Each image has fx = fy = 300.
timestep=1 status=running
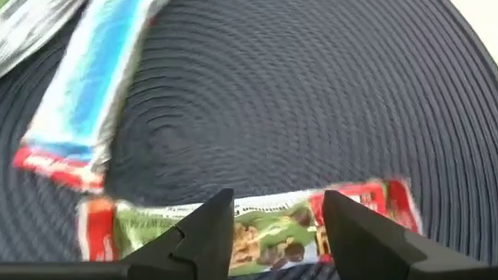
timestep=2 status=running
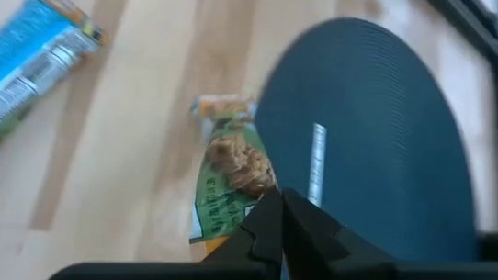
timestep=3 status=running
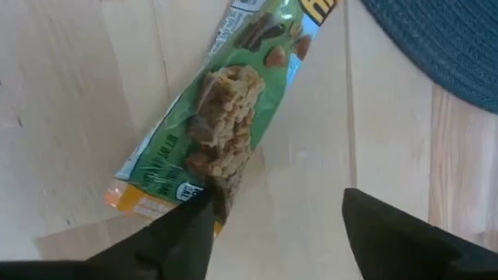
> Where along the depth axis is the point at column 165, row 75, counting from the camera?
105 millimetres
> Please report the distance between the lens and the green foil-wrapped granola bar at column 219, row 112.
96 millimetres
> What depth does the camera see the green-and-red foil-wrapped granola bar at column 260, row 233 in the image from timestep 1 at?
111 millimetres
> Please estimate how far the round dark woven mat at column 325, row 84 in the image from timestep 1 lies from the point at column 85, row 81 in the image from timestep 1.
109 millimetres
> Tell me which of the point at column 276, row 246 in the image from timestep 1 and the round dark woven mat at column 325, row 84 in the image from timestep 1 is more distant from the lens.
the round dark woven mat at column 325, row 84 in the image from timestep 1
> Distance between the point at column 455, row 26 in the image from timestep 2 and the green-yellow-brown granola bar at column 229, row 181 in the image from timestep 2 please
516 millimetres
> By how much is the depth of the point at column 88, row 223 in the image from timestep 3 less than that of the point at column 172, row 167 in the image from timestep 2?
73 millimetres
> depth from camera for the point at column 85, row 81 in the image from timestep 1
121 millimetres
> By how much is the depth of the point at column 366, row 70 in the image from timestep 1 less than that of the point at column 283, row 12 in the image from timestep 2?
98 millimetres
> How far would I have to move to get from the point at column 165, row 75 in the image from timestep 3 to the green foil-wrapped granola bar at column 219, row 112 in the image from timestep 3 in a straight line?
25 millimetres
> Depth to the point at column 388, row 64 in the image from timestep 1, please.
162 millimetres
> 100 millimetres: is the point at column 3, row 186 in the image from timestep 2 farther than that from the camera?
yes
